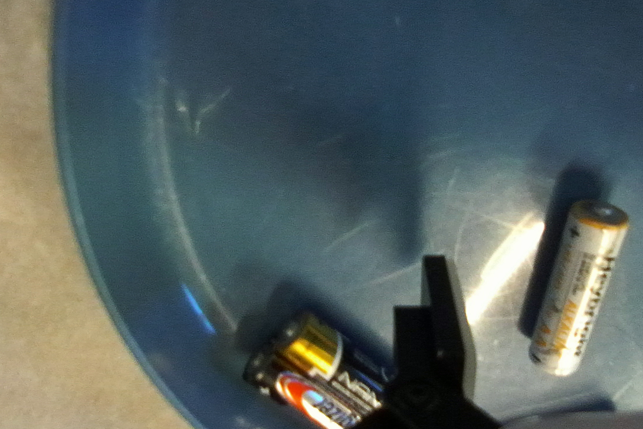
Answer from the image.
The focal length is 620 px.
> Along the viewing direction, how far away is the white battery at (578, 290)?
16 centimetres.
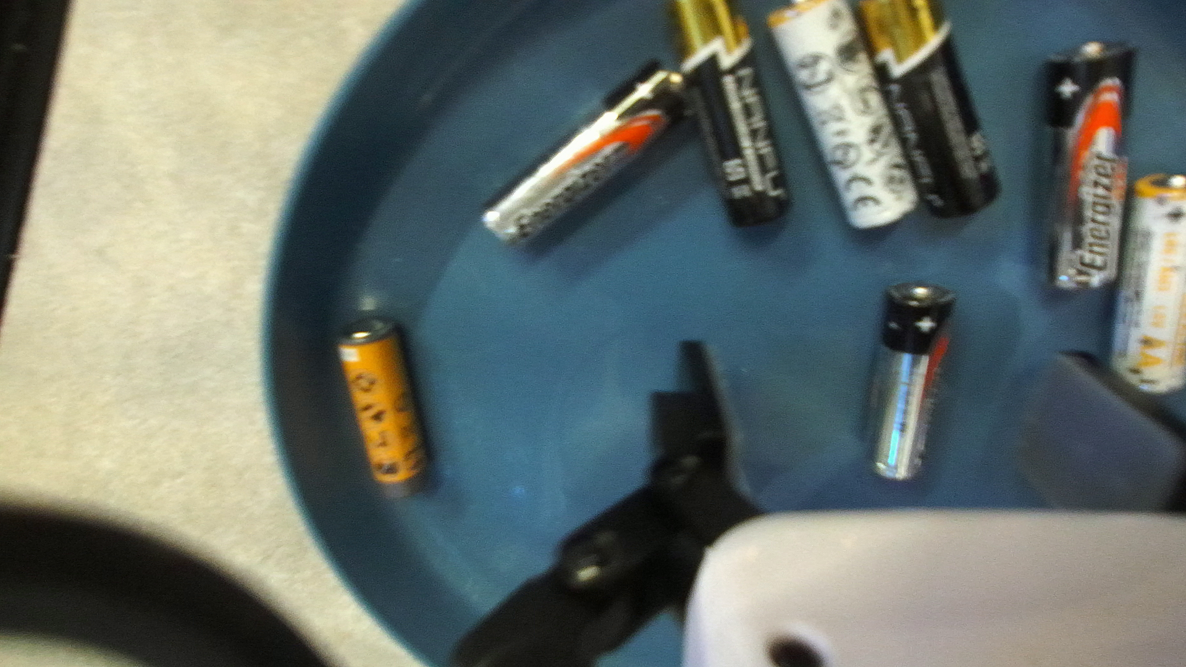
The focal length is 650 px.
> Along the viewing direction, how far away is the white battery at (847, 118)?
13 centimetres.
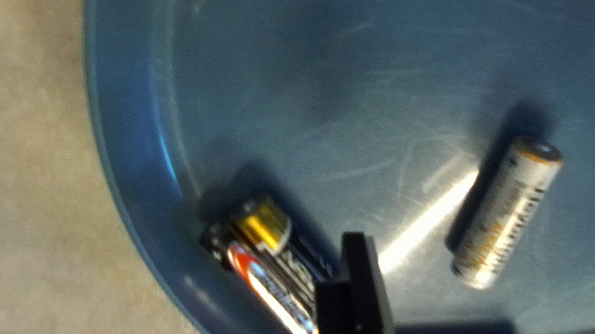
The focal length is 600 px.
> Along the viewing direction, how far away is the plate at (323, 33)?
16 centimetres.
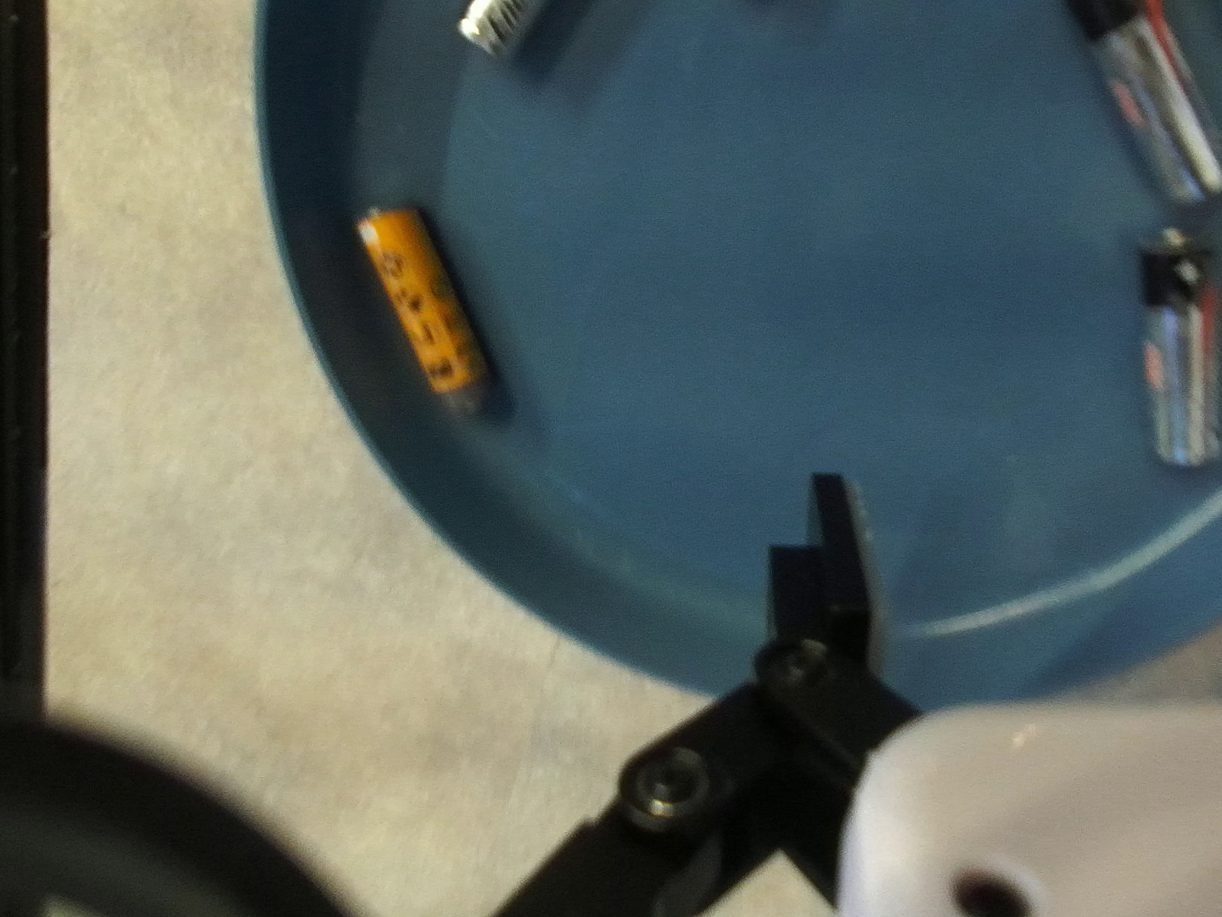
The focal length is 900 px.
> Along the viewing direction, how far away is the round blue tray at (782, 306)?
21 centimetres.
